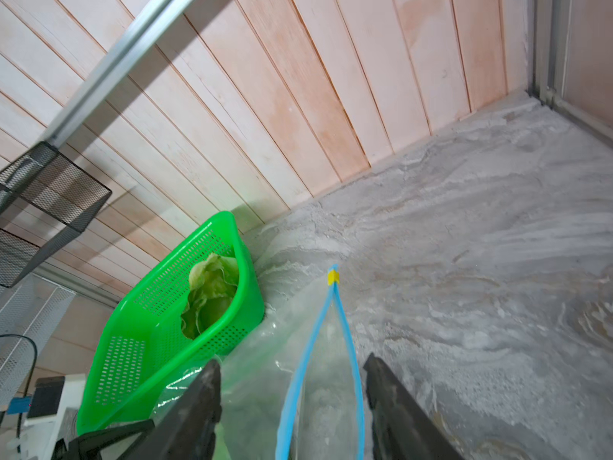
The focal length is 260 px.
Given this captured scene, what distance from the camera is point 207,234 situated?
551 millimetres

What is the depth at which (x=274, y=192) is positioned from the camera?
22.55 inches

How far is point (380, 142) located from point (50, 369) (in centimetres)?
97.9

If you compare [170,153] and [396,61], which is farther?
[170,153]

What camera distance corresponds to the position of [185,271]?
1.881 ft

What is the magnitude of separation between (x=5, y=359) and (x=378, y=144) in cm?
94.2

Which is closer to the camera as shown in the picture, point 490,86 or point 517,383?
point 517,383

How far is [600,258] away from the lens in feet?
0.855

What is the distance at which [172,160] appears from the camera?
51.7cm

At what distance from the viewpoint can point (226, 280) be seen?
0.414 metres

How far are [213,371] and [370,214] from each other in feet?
1.312

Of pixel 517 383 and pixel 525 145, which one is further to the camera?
pixel 525 145

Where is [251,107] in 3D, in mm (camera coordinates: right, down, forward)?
(-100, -204, 451)

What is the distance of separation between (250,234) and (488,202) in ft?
1.540

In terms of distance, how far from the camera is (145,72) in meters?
0.411

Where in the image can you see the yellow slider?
[333,277]

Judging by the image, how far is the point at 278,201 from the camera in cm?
58.9

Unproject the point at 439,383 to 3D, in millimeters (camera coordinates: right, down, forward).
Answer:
(137, 148, 274)
